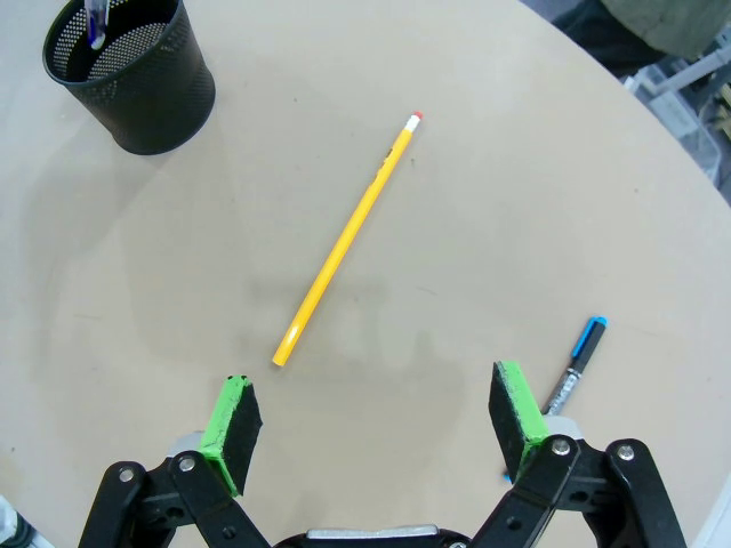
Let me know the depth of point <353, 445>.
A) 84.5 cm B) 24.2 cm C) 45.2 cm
B)

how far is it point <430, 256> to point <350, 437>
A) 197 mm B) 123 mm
B)

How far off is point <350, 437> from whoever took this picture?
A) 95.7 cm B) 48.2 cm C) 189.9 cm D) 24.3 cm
D)

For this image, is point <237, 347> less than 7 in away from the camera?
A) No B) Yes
A)

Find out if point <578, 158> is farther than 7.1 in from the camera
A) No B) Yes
B)

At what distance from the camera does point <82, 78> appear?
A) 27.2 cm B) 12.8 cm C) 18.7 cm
C)

